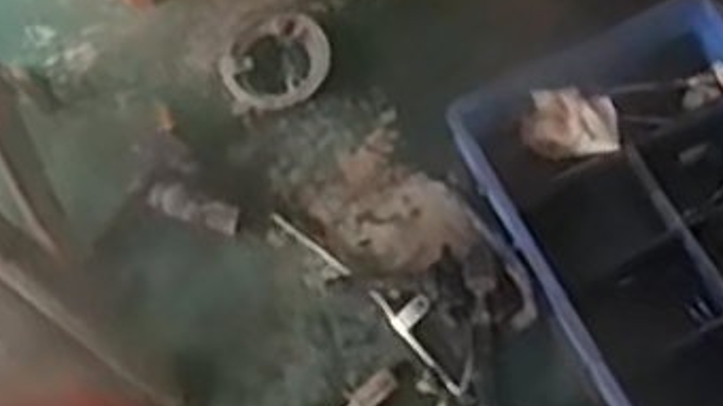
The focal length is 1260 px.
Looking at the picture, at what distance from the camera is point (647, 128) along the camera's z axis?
1286 millimetres

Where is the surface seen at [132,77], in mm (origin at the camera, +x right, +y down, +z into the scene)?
(-260, -143, 1443)

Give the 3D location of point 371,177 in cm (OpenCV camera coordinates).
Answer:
(1.1, -2.7, 135.1)

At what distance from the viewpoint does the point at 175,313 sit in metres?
1.33

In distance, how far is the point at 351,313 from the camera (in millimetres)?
1316

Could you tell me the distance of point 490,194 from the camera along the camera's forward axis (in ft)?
4.25

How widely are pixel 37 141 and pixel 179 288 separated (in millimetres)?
242

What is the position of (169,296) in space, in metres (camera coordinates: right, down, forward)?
(-0.202, 0.098, 1.337)

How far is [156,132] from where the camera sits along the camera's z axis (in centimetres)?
140.6

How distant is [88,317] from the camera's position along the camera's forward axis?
1.33m

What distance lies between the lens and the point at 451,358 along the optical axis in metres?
1.29

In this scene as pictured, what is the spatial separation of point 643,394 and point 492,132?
31.7 cm

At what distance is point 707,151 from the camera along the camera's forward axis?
50.47 inches

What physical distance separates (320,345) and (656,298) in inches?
13.83

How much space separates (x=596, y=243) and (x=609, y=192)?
0.06 meters

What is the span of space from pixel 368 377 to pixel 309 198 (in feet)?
0.66

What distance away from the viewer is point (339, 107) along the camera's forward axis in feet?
4.55

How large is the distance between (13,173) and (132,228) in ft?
0.53
